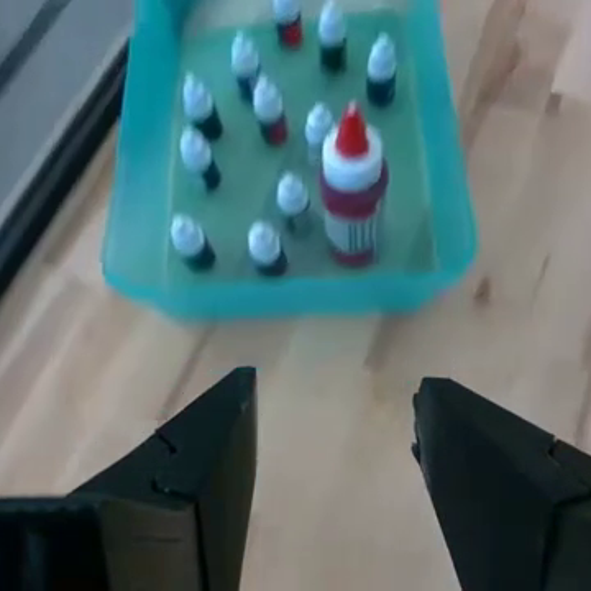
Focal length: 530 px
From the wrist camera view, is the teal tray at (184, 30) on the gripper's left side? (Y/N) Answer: Y.
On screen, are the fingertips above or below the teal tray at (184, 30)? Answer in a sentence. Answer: In the 2D image, the fingertips are below the teal tray at (184, 30).
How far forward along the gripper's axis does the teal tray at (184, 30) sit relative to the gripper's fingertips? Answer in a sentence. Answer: Moving straight along its axis, the tool tip reaches the level of the teal tray at (184, 30) after 13.9 inches.
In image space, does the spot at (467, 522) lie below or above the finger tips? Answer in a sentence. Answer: In the picture, the spot at (467, 522) is below the finger tips.
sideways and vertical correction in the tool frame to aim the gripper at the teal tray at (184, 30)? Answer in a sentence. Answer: To line the gripper up with the teal tray at (184, 30) in its own frame, it should move 3.7 inches left and 4.4 inches up.
